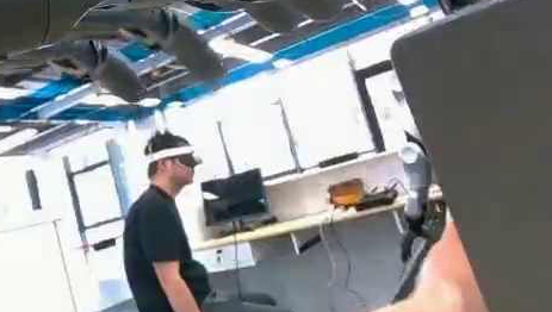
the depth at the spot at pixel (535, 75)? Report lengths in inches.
approximately 5.3 inches
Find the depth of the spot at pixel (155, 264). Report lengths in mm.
approximately 1777 millimeters
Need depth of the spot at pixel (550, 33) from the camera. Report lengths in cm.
approximately 13.1 centimeters
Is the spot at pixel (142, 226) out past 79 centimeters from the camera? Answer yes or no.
yes
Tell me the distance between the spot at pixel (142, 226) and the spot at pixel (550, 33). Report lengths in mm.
approximately 1787 millimeters
